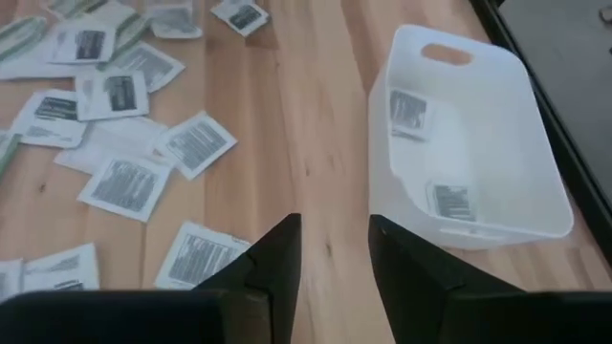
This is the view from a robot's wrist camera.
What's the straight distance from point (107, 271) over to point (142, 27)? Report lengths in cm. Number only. 24.8
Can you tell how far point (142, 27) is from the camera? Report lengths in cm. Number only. 32.2
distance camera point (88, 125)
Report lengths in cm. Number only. 26.6
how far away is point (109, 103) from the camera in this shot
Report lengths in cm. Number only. 27.7
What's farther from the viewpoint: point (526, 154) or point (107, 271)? point (526, 154)
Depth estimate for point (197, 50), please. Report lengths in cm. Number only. 32.8
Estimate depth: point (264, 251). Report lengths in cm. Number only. 7.6
